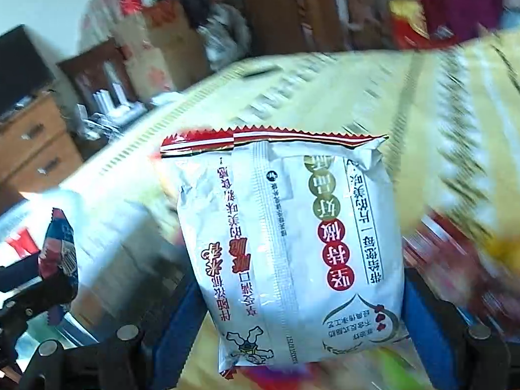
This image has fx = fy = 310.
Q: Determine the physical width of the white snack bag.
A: About 0.07 m.
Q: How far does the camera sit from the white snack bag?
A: About 0.10 m.
